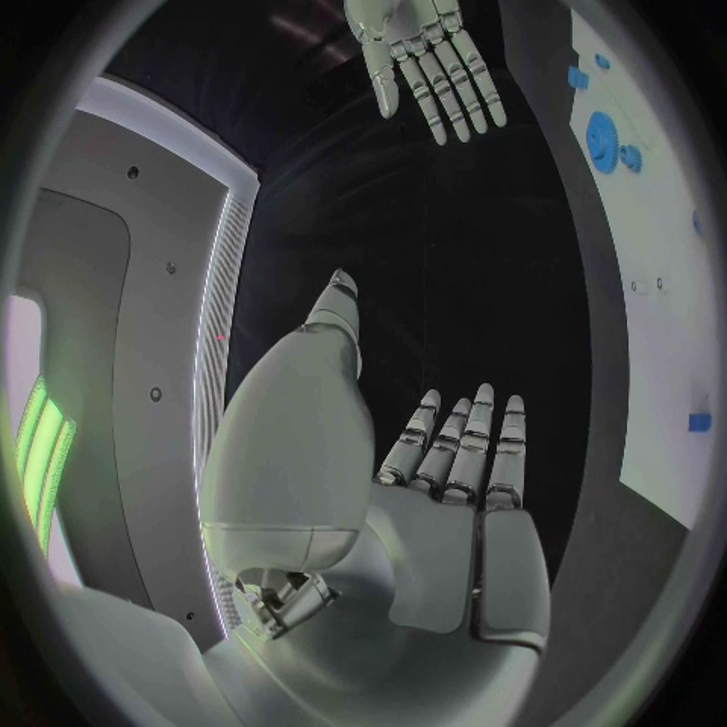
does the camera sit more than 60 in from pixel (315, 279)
no

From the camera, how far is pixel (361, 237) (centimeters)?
Close to 66.7 cm.

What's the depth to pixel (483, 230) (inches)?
Its depth is about 18.6 in.

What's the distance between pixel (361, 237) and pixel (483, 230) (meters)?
That's roughly 0.395 m.

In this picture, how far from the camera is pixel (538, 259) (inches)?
15.7 in.

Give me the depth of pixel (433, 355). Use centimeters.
52.9 cm.

